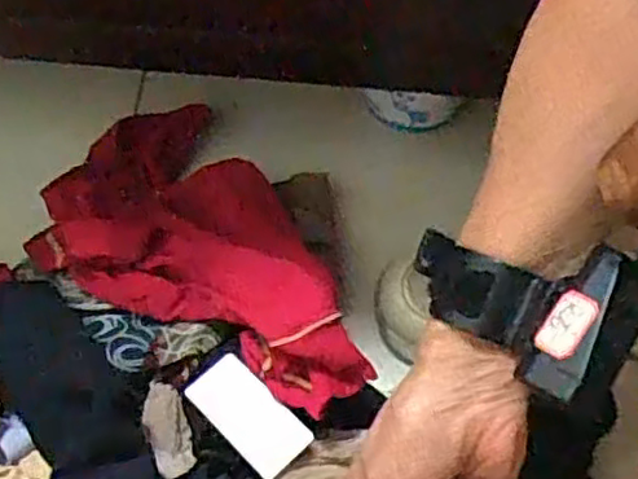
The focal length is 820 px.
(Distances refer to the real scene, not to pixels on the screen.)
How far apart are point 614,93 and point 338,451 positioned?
288 millimetres

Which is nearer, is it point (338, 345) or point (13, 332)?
point (338, 345)

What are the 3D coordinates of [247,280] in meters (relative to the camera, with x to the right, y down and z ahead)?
(-0.046, 0.027, 0.532)

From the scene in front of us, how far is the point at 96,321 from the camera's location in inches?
22.40

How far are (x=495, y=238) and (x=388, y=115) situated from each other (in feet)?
1.047

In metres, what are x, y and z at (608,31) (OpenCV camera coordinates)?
(0.121, -0.087, 0.348)

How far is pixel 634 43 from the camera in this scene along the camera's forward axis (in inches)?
13.63

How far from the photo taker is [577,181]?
14.17 inches

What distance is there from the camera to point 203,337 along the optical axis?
0.558 metres

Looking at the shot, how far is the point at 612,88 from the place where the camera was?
0.352 metres

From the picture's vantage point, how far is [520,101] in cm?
36.6

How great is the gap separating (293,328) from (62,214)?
0.618 ft

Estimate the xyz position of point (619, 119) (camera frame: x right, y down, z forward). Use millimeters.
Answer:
(127, -51, 353)

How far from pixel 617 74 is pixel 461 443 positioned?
176mm

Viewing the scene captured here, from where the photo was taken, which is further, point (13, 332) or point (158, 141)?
point (158, 141)

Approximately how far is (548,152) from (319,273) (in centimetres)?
21.7

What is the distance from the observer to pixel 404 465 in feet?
1.223

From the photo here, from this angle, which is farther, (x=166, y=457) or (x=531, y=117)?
(x=166, y=457)

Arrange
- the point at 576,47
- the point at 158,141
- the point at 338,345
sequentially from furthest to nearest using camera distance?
the point at 158,141
the point at 338,345
the point at 576,47

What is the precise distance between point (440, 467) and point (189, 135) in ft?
1.332

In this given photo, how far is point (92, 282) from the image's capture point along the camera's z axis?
0.562 metres

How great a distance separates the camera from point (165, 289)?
0.553 meters

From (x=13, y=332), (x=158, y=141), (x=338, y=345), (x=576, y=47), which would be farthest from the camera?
(x=158, y=141)
